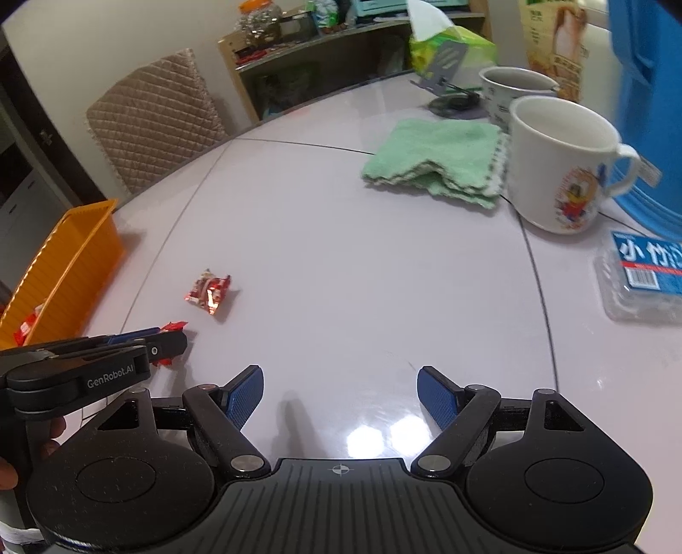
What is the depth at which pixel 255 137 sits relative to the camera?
0.432 metres

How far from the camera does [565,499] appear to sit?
0.038 metres

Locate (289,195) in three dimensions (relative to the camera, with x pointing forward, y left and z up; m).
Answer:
(0.310, 0.053, 0.101)

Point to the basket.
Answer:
(73,256)

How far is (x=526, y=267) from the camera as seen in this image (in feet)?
0.645

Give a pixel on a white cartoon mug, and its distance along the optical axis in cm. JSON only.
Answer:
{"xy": [559, 164], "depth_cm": 15.0}

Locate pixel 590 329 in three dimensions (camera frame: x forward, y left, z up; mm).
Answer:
(158, -160, -22)

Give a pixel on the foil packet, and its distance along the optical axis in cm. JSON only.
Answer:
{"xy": [208, 292], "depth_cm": 23.6}

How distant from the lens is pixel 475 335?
0.593 ft

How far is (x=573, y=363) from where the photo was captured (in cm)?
15.1

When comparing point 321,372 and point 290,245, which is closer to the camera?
point 321,372

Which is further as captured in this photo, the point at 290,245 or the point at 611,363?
the point at 290,245

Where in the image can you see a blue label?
(643, 277)

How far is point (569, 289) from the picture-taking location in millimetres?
178

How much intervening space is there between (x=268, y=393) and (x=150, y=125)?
104.6 cm

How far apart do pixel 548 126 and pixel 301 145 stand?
291 millimetres

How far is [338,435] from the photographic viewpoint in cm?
16.8

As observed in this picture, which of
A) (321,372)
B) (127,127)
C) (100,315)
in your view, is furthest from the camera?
(127,127)

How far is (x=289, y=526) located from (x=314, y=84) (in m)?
1.361

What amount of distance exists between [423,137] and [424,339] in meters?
0.199

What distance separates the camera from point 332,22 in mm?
788
